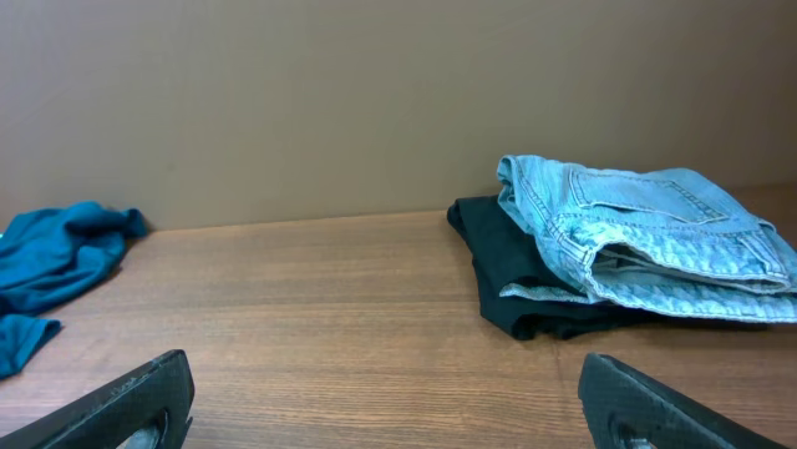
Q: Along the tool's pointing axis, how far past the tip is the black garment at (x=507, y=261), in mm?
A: About 263 millimetres
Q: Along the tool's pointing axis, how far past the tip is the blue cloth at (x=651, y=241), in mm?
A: About 242 millimetres
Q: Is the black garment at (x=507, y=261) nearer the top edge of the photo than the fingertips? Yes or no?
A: Yes
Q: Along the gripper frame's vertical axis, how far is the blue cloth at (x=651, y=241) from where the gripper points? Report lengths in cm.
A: Down by 8.8 centimetres
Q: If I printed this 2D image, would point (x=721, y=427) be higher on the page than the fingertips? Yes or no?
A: No
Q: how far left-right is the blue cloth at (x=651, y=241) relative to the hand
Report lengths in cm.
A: Right by 22.3 centimetres
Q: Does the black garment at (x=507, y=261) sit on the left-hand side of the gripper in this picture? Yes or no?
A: No
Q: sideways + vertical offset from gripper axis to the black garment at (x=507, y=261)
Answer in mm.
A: Right by 105 millimetres; down by 121 millimetres
